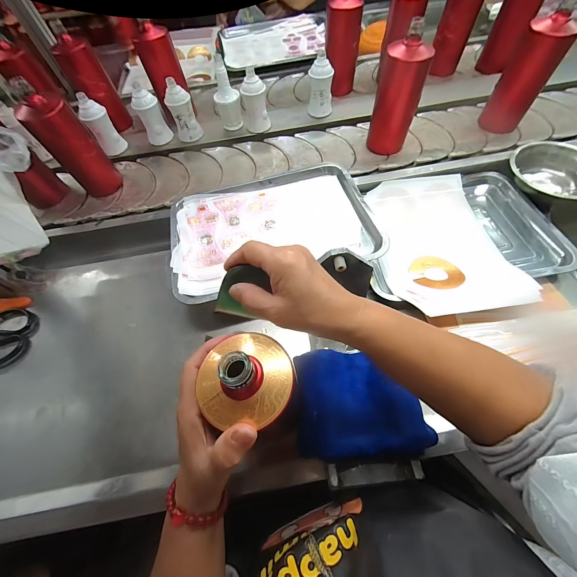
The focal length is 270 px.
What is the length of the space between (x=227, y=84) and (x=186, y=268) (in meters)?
0.461

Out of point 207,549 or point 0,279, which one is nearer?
point 207,549

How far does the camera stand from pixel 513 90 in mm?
573

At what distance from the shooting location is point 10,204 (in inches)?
17.21

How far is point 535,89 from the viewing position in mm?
550

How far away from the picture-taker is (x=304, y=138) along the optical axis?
0.654 meters

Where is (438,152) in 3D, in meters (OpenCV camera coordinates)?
(0.336, -0.306, 0.604)

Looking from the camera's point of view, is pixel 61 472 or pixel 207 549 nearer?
pixel 207 549

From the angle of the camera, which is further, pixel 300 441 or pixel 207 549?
pixel 300 441

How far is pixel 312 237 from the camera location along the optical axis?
47.2cm

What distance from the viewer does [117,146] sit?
25.44 inches

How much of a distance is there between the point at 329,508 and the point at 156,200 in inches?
24.50

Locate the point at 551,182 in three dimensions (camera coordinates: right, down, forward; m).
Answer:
(0.534, -0.215, 0.547)

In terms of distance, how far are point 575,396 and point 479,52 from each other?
104.3cm

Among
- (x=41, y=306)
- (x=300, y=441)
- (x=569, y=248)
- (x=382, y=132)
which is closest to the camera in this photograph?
(x=300, y=441)

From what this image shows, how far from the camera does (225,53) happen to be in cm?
83.2

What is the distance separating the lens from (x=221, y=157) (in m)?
0.643

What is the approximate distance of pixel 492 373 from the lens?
21.6 cm

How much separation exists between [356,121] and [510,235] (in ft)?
1.433

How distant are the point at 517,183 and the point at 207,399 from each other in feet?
2.218

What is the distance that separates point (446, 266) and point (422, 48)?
389 millimetres

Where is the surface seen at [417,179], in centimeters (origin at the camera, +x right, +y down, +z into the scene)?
(26.9, -22.7, 56.2)

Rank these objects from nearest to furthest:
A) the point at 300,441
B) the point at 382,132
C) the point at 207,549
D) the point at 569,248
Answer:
the point at 207,549 < the point at 300,441 < the point at 569,248 < the point at 382,132
